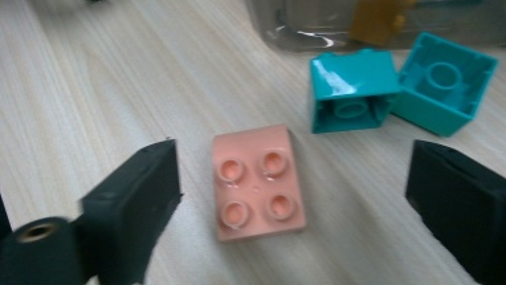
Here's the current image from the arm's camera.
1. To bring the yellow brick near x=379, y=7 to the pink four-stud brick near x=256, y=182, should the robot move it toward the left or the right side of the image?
left
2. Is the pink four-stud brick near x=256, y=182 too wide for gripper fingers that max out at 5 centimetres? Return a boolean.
False
